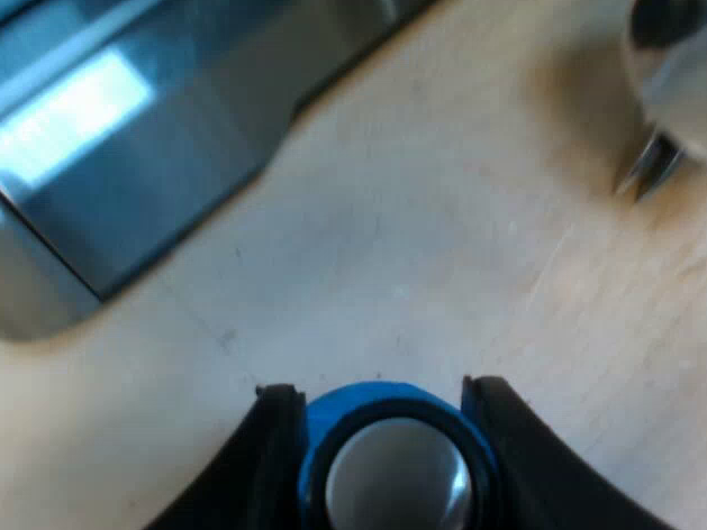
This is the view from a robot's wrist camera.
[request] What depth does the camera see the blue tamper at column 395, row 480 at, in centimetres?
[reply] It's 8.3 cm away.
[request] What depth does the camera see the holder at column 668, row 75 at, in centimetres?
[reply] It's 15.0 cm away.
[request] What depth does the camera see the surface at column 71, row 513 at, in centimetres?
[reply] It's 15.8 cm away.
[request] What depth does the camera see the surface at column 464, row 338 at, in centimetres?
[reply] It's 17.8 cm away.
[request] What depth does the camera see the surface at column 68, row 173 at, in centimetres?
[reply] It's 13.2 cm away.
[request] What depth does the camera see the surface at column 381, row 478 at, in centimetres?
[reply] It's 8.4 cm away.
